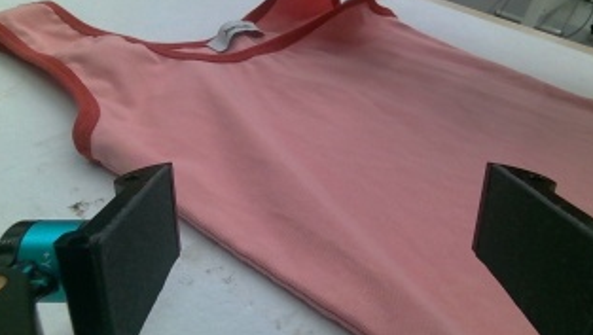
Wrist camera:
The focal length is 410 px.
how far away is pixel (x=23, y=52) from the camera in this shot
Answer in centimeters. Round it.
23 centimeters
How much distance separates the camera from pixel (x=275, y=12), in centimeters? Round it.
35 centimeters
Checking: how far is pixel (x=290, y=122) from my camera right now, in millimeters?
240 millimeters
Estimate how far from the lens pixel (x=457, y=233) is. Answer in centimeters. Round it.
19 centimeters
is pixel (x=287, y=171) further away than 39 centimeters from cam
nope
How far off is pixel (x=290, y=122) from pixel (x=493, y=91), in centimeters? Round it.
18 centimeters
